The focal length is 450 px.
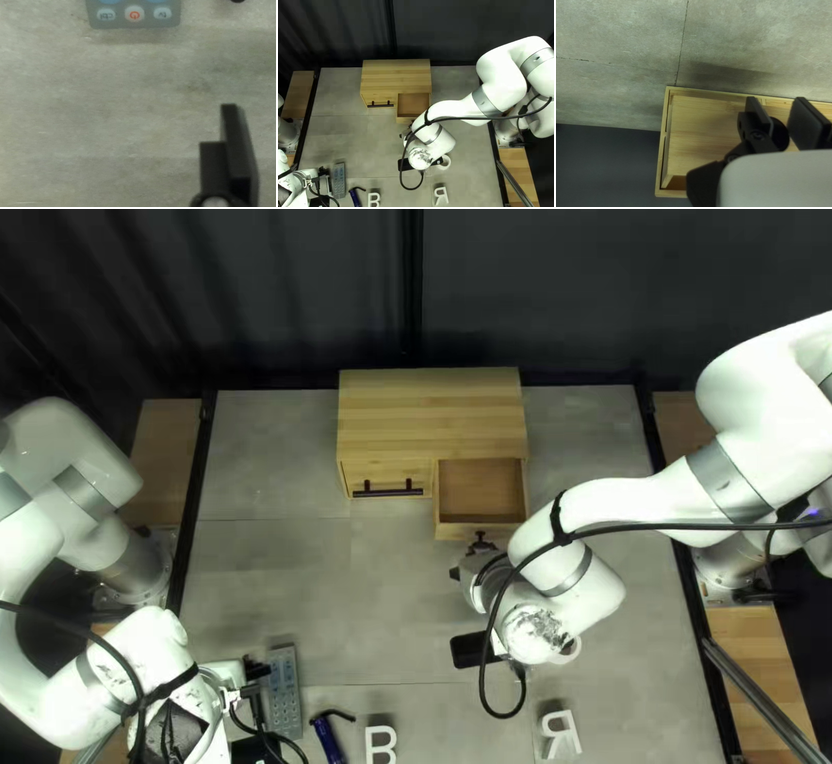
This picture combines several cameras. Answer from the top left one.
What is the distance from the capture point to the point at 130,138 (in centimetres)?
34.6

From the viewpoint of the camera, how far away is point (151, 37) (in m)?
0.271

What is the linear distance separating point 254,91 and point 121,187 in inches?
6.10

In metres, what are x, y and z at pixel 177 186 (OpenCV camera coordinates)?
(0.036, 0.074, 0.401)

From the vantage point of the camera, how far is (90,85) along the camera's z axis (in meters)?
0.300

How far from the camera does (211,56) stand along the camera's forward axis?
0.929 ft

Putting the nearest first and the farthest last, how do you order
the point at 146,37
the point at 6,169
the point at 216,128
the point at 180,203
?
the point at 146,37, the point at 216,128, the point at 6,169, the point at 180,203

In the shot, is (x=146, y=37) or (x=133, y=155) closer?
(x=146, y=37)

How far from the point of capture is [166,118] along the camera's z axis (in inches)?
12.92

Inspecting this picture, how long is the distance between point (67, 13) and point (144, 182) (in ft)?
0.609

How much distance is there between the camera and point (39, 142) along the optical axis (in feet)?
1.137

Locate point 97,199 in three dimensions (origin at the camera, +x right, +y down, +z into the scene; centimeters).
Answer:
(-3.5, 8.7, 41.5)

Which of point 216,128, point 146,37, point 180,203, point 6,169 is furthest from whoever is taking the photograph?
point 180,203

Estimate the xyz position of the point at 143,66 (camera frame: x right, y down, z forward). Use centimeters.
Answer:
(0.4, -2.3, 28.9)

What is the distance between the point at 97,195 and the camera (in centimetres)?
40.7

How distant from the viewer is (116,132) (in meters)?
0.340

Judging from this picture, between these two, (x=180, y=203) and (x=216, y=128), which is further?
(x=180, y=203)

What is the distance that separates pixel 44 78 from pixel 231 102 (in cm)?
12.7

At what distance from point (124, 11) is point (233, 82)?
0.341ft

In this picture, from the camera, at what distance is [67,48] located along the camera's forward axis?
0.907 feet

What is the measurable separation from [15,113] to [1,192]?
0.108 metres

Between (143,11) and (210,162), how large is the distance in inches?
4.87

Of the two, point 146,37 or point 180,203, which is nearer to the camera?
point 146,37
